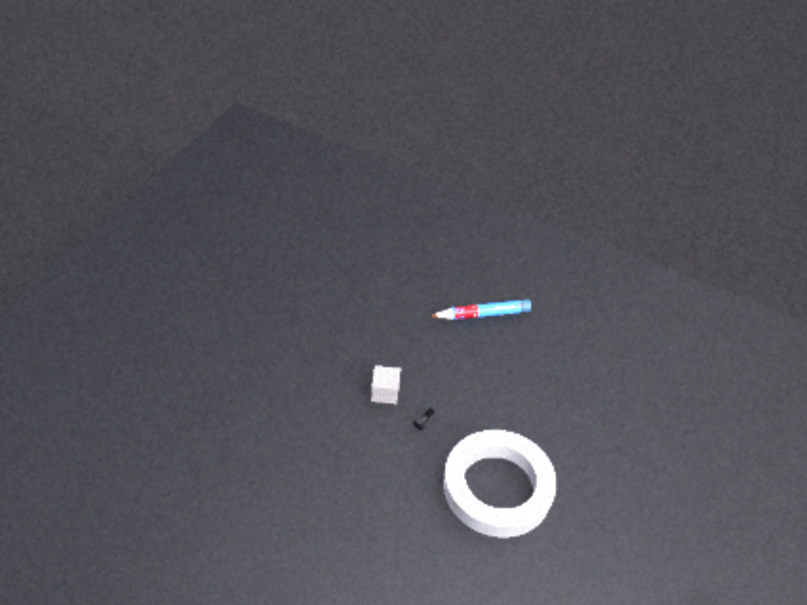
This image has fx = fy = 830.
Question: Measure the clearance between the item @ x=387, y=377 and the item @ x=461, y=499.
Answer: 92 mm.

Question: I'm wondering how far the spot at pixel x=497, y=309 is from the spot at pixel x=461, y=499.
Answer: 277 mm.

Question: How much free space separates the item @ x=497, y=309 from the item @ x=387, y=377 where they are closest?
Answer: 107 mm.

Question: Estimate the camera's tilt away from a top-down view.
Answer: 41 deg.

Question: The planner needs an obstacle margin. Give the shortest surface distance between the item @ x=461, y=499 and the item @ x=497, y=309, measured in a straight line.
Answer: 176 mm.

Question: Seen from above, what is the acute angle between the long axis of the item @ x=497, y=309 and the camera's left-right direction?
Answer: 10 deg.

